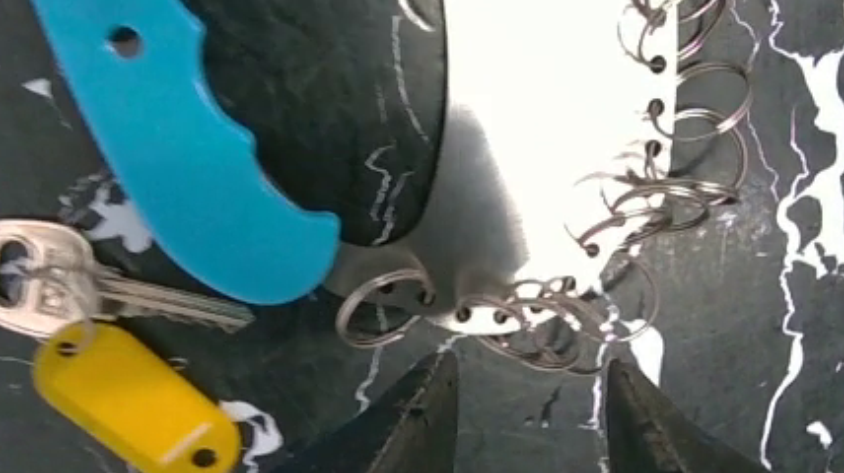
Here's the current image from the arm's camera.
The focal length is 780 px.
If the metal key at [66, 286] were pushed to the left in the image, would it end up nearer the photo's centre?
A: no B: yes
A

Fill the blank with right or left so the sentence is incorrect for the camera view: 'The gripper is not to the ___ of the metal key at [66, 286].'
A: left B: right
B

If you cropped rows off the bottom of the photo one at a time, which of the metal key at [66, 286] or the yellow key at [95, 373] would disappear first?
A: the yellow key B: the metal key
A

